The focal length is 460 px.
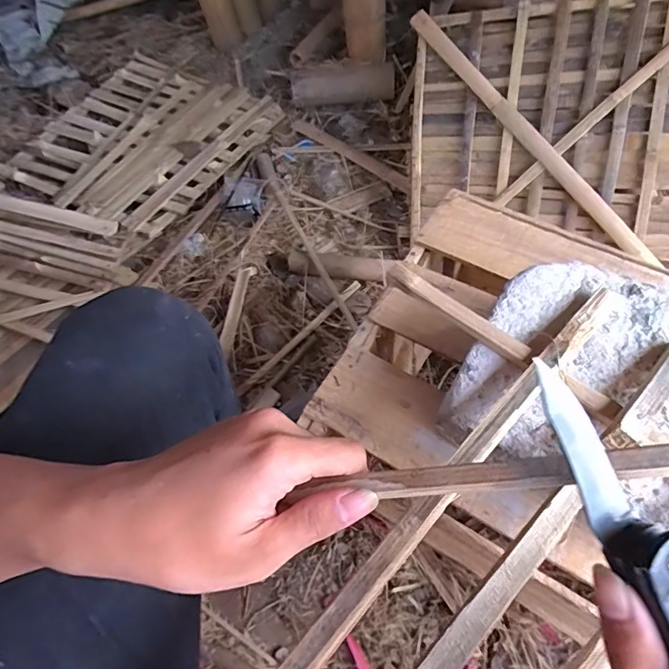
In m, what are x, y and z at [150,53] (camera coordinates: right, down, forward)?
(-0.556, -0.857, 1.412)

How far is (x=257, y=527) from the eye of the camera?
0.732 ft

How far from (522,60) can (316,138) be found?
0.507 meters

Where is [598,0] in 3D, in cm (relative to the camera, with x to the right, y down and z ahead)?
(43.8, -55.4, 71.5)

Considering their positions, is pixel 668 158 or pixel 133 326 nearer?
pixel 133 326

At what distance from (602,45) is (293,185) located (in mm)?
669

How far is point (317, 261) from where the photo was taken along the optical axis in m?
0.961

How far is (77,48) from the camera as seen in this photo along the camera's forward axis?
142.1cm

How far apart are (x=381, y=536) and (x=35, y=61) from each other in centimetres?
157.7

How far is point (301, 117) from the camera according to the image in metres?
1.196

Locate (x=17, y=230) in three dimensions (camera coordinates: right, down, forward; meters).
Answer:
(-0.586, -0.195, 0.895)

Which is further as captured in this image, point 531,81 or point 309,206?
point 309,206

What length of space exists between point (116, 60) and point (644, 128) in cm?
146.5

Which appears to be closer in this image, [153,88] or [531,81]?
[531,81]

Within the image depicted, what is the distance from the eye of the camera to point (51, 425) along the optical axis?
331mm

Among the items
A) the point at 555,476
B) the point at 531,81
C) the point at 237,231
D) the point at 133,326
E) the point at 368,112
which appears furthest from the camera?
the point at 368,112

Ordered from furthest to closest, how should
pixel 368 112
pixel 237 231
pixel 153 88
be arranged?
pixel 153 88
pixel 368 112
pixel 237 231

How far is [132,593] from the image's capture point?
0.342 meters

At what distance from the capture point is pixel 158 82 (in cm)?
129.6

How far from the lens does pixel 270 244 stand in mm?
993

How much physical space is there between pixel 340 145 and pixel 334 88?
178 mm

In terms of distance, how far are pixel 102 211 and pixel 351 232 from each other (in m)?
0.540

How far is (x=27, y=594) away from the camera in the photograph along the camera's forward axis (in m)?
0.317
